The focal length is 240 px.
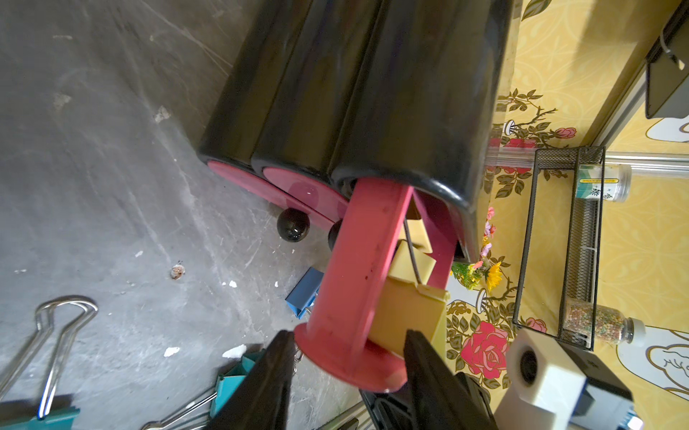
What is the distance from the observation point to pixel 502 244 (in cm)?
70.5

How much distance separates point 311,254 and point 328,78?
0.742 feet

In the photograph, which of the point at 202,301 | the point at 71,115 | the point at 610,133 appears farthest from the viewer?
the point at 610,133

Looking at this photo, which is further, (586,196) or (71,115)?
(586,196)

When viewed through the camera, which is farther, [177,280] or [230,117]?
[177,280]

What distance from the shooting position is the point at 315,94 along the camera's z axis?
4.87 inches

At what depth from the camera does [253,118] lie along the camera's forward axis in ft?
0.486

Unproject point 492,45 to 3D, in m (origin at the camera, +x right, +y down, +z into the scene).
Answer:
(0.063, -0.066, 0.104)

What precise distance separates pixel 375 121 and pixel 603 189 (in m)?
0.747

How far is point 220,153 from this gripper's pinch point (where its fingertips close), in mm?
124

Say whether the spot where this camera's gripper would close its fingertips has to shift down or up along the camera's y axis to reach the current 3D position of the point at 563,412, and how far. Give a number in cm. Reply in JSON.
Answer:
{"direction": "down", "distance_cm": 5.5}

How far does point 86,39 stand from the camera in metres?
0.126

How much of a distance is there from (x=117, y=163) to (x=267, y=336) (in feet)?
0.684

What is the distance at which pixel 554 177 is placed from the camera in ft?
2.304

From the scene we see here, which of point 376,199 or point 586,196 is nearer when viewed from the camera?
point 376,199

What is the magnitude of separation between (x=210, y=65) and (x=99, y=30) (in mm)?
60

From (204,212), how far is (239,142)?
0.249ft

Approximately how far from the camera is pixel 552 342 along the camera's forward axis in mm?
151

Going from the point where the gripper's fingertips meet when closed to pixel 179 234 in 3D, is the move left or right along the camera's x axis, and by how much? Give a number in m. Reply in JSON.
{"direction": "left", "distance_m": 0.123}

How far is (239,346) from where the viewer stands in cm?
23.8

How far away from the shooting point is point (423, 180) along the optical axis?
8.6 centimetres

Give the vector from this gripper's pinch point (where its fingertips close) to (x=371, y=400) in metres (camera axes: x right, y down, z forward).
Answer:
(0.018, 0.077, 0.074)

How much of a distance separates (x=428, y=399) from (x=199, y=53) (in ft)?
0.736

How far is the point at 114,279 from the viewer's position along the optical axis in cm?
15.0

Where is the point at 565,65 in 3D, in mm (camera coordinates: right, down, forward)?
(451, -276, 491)

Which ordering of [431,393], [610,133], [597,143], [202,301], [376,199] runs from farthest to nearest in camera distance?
[597,143], [610,133], [202,301], [376,199], [431,393]

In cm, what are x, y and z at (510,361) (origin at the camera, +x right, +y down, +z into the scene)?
(11.6, 10.1, 16.9)
